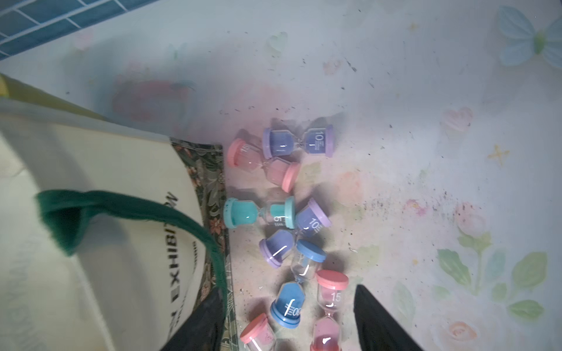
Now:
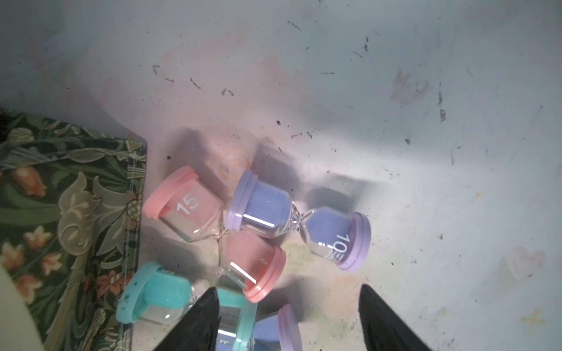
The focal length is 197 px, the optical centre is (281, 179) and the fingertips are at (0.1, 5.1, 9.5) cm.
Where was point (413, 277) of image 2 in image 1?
[388, 158]
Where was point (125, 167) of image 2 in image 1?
[214, 157]
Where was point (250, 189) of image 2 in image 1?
[269, 135]
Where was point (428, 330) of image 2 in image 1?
[422, 191]
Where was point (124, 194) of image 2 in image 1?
[215, 172]
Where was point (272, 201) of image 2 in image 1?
[281, 136]
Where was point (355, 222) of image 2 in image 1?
[326, 128]
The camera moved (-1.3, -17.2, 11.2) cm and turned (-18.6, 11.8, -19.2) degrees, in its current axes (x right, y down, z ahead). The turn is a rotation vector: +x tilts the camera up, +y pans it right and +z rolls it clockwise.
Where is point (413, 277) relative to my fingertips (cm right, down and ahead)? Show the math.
Match in image 1: (388, 158)
Lens distortion: small
Without the rotation = (388, 158) rotated by (18.6, -11.8, 19.2) degrees = (356, 125)
Parallax in y = 125 - 277 = -152 px
Pixels from centre = 125 - 179 = -54 px
Depth = (focal length * move down - pixels from centre * move ahead) / parallax = (197 * (-17.2) - (-54) * 11.2) / (-152) = (-3388.4 - (-604.8)) / (-152) = -2783.6 / (-152) = 18.3 cm
Right of the camera ≈ 12.2 cm
Down from the camera ≈ 8.5 cm
Offset = (right, down, depth) - fingertips = (12.2, 8.5, 18.3) - (0.1, 5.1, 9.5) = (12.1, 3.4, 8.8) cm
Would the fingertips close on that exact spot? no
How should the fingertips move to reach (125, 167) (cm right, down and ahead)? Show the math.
Match in image 1: (214, 157)
Lens distortion: small
Without the rotation = (214, 157) rotated by (18.6, -11.8, 19.2) degrees = (179, 47)
Parallax in y = 47 - 167 = -120 px
Pixels from centre = 47 - 179 = -132 px
Depth = (focal length * move down - pixels from centre * move ahead) / parallax = (197 * (-17.2) - (-132) * 11.2) / (-120) = (-3388.4 - (-1478.4)) / (-120) = -1910 / (-120) = 15.9 cm
Right of the camera = (x - centre x) * depth / focal length = (125 - 281) * 15.9 / 197 = -12.6 cm
Down from the camera = (y - centre y) * depth / focal length = (167 - 179) * 15.9 / 197 = -1.0 cm
Offset = (right, down, depth) - fingertips = (-12.6, -1.0, 15.9) - (0.1, 5.1, 9.5) = (-12.7, -6.1, 6.4) cm
Would the fingertips close on that exact spot? no
